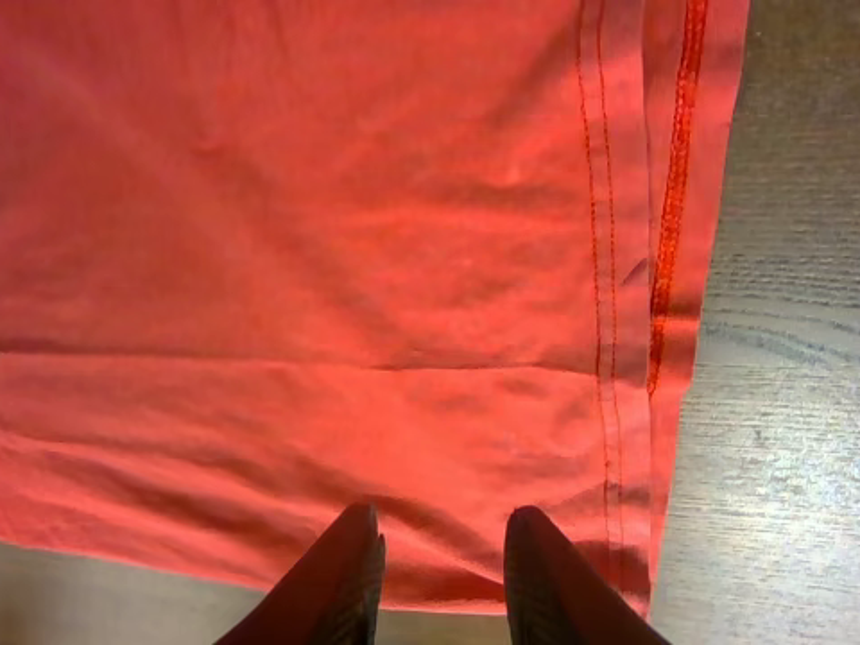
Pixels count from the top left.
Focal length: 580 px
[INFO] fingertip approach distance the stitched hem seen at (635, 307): 13.1 cm
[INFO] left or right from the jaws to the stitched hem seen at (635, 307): Right
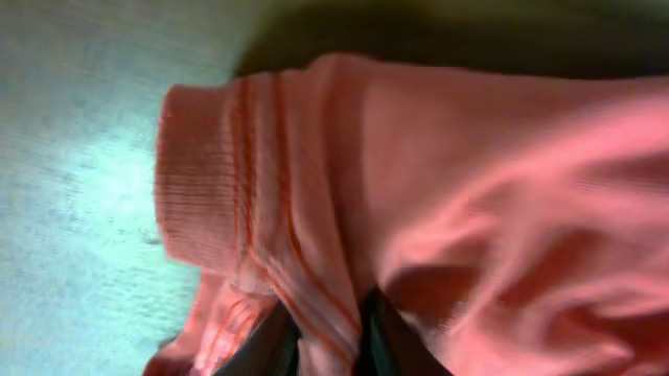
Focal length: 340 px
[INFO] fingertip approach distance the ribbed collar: 0.5 cm
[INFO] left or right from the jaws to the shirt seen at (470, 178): Right
